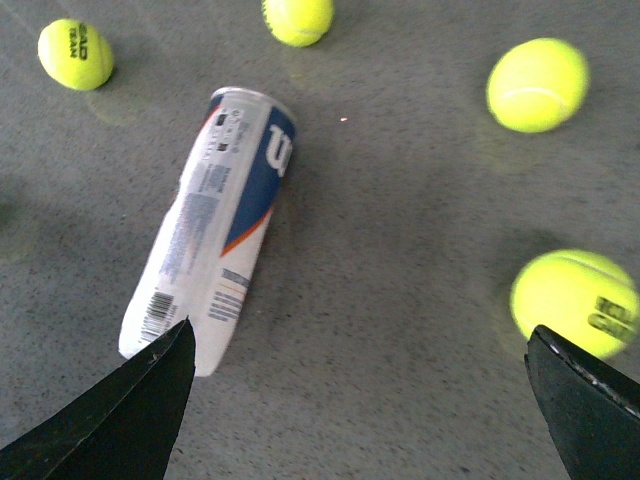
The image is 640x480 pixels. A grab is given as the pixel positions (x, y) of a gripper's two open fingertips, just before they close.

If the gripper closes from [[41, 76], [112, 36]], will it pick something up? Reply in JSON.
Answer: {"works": true}

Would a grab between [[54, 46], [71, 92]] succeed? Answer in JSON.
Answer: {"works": true}

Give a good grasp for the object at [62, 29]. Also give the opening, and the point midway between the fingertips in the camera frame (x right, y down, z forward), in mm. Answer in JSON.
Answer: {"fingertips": [[44, 83], [110, 31]], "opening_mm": 89, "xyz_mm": [-258, -200, 419]}

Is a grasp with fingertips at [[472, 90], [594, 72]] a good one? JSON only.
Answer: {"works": true}

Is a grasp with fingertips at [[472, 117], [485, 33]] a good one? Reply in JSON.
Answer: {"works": false, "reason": "misses"}

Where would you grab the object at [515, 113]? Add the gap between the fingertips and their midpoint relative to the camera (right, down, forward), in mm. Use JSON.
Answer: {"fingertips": [[480, 84], [592, 96]], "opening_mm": 80, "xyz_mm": [165, -119, 304]}

